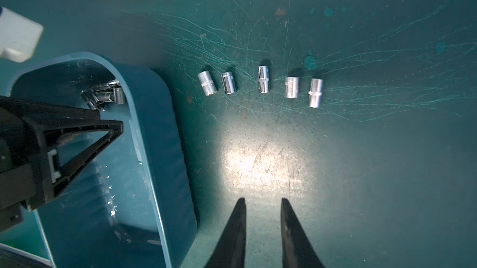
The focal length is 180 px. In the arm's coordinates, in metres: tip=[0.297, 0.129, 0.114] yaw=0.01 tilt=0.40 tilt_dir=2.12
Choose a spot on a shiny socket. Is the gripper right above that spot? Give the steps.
Shiny socket: at (204, 76)
Where the gripper would land: (279, 151)
Gap right in the picture ≈ -0.079 m
Gap up in the picture ≈ 0.074 m
Picture right, in the arm's axes = (cos(yaw), sin(yaw)) = (cos(0.01), sin(0.01)) = (1.000, 0.010)
Picture up, in the arm's axes = (-sin(yaw), cos(yaw)) = (-0.010, 1.000)
Move = gap right * picture right + gap up * picture up = -0.079 * (1.000, 0.010) + 0.074 * (-0.010, 1.000) = (-0.080, 0.073) m
Goal = tip + move = (0.297, 0.129) + (-0.080, 0.073) = (0.217, 0.202) m
Distance to move = sqrt((-0.080)^2 + 0.073^2) = 0.108 m
Lined up (within 0.02 m)? 0.108 >= 0.02, so no
